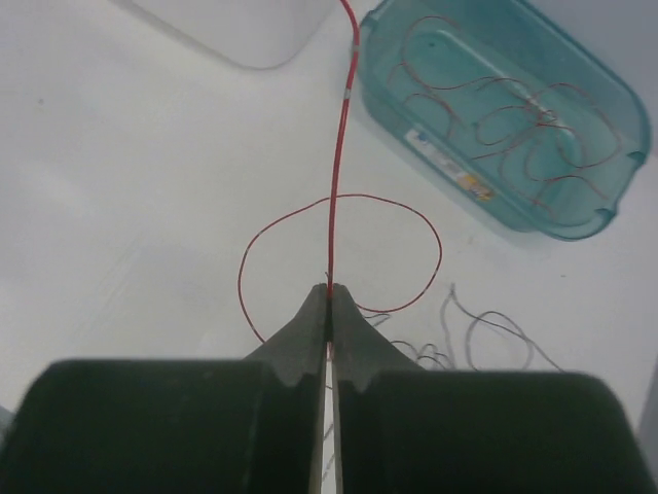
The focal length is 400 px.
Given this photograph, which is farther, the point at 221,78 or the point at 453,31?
the point at 453,31

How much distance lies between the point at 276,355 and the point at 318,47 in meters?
0.536

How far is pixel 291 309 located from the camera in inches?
17.49

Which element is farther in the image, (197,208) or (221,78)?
(221,78)

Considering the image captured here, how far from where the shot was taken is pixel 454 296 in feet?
1.589

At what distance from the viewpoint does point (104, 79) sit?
46.8 centimetres

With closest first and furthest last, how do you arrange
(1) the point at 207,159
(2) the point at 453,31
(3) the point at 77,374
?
(3) the point at 77,374
(1) the point at 207,159
(2) the point at 453,31

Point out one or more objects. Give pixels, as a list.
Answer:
- red cable (334,185)

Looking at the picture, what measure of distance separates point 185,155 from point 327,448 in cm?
35.9

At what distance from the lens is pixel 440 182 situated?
20.40 inches

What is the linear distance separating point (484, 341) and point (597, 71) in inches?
14.92

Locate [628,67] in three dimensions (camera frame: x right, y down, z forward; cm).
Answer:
(38.9, -24.1, 51.8)

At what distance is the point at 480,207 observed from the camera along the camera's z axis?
0.513 meters

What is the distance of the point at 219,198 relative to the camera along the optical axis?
459 mm

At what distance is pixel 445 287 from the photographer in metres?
0.485

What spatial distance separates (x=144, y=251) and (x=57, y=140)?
16.1cm

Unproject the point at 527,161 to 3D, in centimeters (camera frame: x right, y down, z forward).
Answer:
(27.2, -12.6, 54.9)

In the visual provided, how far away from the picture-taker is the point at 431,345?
1.523 feet
